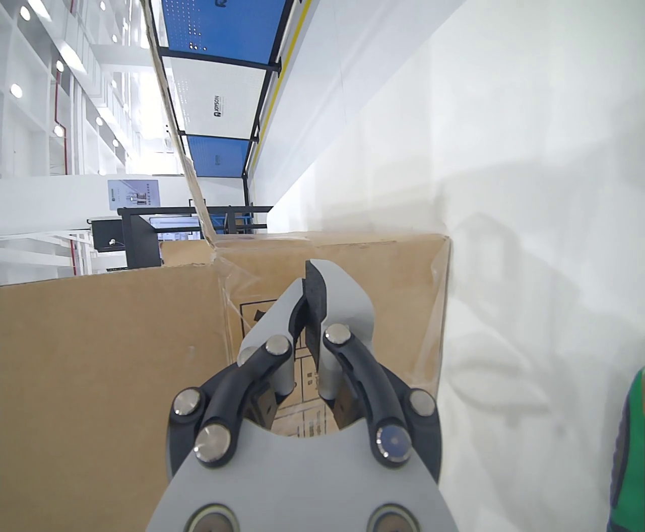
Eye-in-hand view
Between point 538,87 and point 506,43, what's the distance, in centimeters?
approx. 3.5 centimetres
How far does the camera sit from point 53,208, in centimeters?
approx. 265.5 centimetres
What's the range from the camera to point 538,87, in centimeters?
approx. 11.4 centimetres
